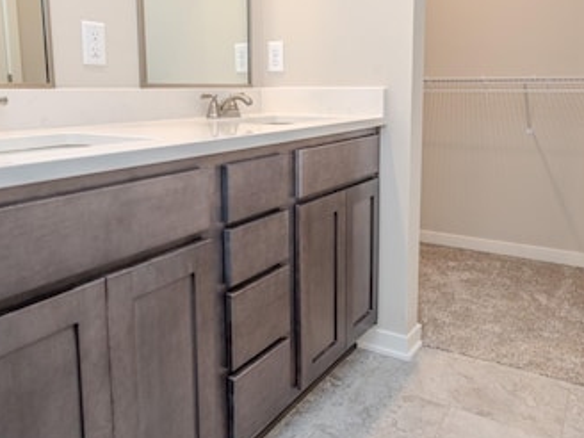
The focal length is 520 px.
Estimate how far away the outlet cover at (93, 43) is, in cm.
152.9
